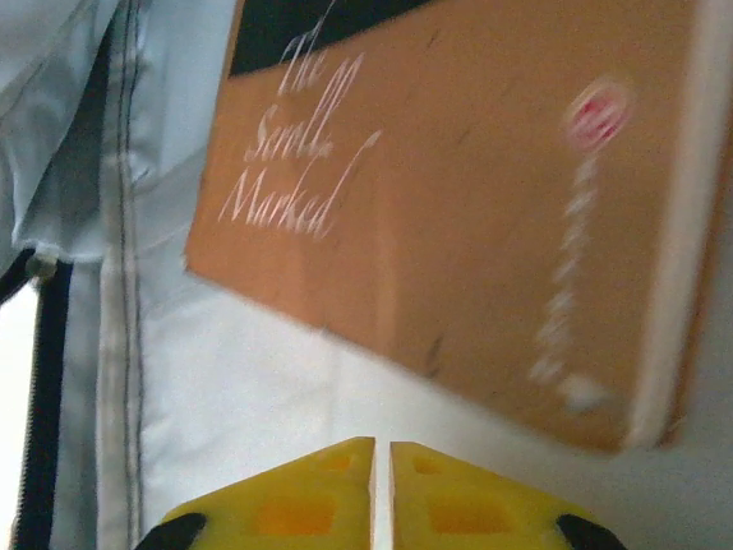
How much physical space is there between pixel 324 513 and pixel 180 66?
20.2 cm

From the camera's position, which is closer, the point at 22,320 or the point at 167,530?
the point at 167,530

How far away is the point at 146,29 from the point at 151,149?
68mm

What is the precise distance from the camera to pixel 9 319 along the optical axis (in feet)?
1.26

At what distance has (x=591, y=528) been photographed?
0.06 meters

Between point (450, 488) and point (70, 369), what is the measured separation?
0.16 meters

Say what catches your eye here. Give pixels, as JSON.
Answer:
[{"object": "orange book", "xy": [483, 204]}]

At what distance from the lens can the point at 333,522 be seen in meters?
0.07

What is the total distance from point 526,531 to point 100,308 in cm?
17.8

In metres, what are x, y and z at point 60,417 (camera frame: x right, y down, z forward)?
(-0.104, 0.049, 0.173)

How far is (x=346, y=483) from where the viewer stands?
7.3 cm

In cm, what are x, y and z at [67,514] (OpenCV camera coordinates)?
(-9.6, 7.7, 16.3)

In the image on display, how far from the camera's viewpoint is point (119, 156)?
8.64 inches

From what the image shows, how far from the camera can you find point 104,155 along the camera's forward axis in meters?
0.22

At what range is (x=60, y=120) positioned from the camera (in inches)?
7.88

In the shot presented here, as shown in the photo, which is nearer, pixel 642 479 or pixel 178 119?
pixel 642 479

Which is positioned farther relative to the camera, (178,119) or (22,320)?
(22,320)

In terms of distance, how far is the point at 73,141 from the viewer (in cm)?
21.2
